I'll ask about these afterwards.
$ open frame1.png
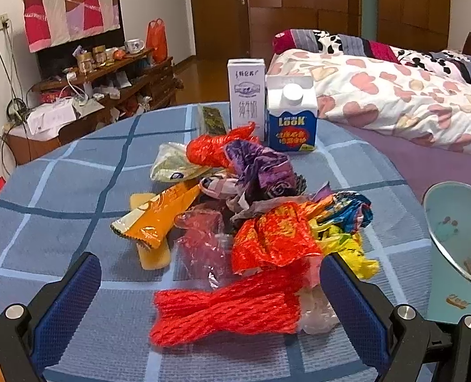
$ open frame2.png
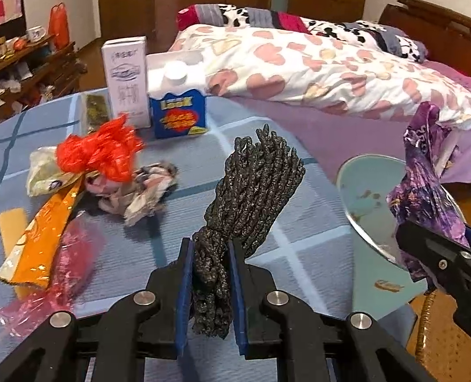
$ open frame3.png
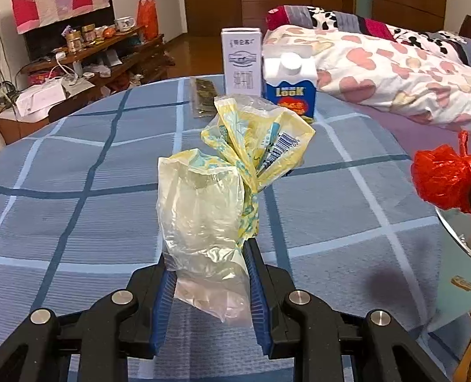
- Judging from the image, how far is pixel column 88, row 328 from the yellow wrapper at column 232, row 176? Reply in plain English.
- Just about 9 centimetres.
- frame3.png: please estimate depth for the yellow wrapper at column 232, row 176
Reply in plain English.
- Approximately 12 centimetres.
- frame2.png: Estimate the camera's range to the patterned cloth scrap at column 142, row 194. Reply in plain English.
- About 23 centimetres.
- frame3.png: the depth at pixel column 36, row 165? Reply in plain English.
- Pixel column 36, row 165 sits about 30 centimetres away.
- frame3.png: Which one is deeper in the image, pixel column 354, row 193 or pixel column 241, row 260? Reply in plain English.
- Pixel column 354, row 193.
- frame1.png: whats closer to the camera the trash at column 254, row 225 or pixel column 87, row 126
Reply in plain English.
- Going with the trash at column 254, row 225.
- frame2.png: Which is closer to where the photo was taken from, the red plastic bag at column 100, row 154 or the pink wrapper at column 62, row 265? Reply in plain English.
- The pink wrapper is nearer the lens.
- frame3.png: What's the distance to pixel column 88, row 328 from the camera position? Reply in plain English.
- Approximately 6 centimetres.
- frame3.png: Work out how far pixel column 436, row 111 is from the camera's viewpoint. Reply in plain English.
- I'd say 69 centimetres.
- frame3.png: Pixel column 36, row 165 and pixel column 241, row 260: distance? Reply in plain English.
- 34 centimetres or so.
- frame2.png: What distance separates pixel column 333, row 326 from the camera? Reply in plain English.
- Estimated at 7 centimetres.
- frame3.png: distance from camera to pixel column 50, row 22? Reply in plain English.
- About 109 centimetres.
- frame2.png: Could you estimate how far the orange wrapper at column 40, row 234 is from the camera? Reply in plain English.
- The orange wrapper at column 40, row 234 sits about 19 centimetres away.
